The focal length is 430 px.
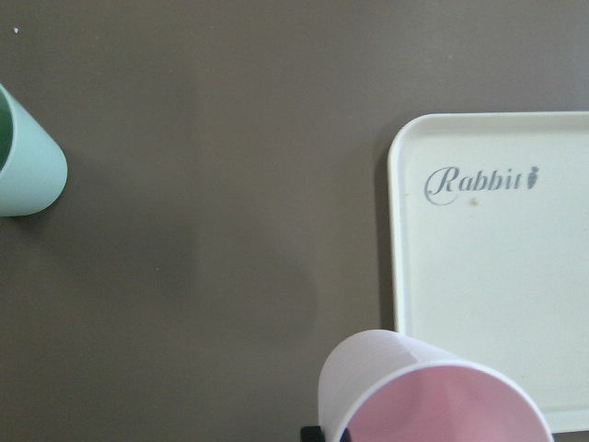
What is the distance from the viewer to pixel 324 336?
0.293m

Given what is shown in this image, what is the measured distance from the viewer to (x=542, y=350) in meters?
0.305

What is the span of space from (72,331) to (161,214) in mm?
95

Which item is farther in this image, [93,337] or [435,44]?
[435,44]

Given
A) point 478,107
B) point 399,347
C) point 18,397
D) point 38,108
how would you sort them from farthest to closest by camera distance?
point 478,107, point 38,108, point 18,397, point 399,347

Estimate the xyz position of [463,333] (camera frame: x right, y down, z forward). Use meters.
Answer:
(0.118, 0.077, 0.301)

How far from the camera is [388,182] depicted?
0.307 m

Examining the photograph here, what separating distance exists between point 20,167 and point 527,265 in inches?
12.92

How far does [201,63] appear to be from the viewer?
1.004 ft

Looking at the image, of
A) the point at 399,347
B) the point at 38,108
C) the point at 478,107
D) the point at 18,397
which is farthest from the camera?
the point at 478,107

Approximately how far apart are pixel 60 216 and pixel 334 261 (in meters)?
0.188

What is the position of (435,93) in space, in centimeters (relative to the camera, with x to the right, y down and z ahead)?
(10.5, -9.7, 31.9)

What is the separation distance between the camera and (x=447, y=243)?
1.005 ft

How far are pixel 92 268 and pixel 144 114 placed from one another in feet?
0.364

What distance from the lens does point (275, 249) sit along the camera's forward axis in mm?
297

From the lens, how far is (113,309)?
283 millimetres

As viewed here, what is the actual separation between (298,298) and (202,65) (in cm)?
17.9

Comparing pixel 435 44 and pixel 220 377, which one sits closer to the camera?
pixel 220 377

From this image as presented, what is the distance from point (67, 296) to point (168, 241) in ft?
0.243

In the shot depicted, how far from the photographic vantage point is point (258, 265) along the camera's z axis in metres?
0.294

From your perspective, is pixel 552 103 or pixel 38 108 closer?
pixel 38 108

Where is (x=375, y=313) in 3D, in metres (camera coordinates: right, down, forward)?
(0.056, 0.063, 0.298)

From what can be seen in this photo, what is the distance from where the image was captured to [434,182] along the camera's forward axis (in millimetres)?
310
